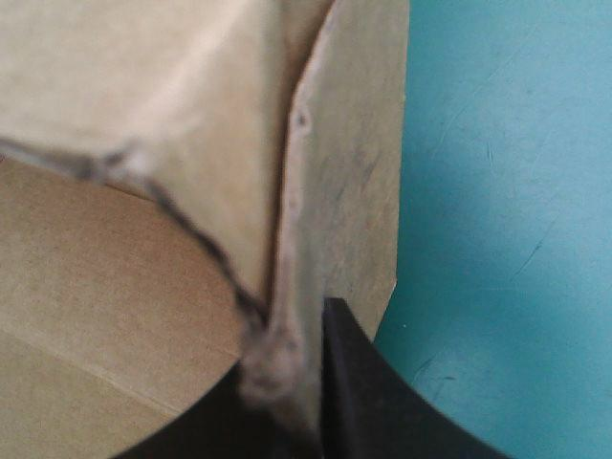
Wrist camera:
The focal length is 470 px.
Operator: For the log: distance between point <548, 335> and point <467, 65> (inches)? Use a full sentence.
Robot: In the real scene, point <548, 335> and point <467, 65> are separated by 5.7 inches, point to point.
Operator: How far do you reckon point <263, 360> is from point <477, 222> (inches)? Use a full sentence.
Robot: The direct distance between point <263, 360> and point <477, 222> works out to 7.6 inches.
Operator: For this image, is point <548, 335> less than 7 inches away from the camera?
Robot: No.
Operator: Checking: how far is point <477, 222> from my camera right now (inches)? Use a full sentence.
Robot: Seen from the camera, point <477, 222> lies at a depth of 9.8 inches.
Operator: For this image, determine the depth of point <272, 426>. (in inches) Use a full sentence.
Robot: The estimated depth of point <272, 426> from the camera is 2.6 inches.
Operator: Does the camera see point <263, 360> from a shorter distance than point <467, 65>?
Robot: Yes.
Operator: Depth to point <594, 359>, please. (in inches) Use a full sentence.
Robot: Relative to the camera, point <594, 359> sits at a depth of 8.8 inches.
